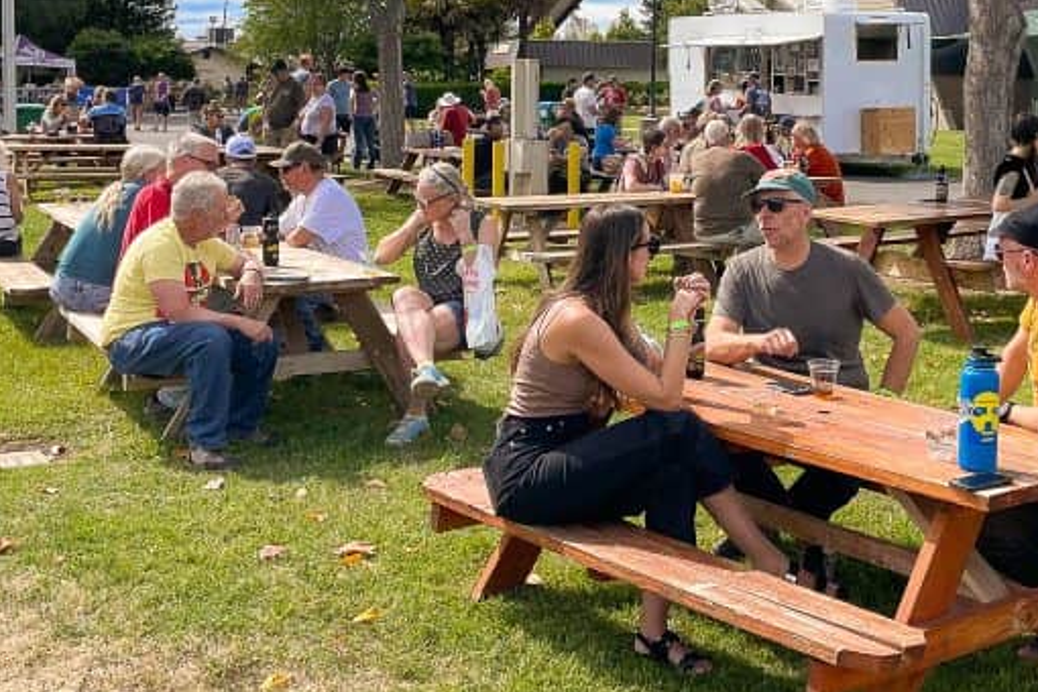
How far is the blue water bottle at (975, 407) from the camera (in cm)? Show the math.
Endpoints: (979, 348), (976, 483)
True size ≈ 35.8 cm
Apparent size = sqrt((979 - 976)^2 + (483 - 348)^2) = 135 px
Focal length ≈ 1490 px
Depth = focal length * true size / apparent size = 1490 * 35.8 / 135 = 395.1 cm
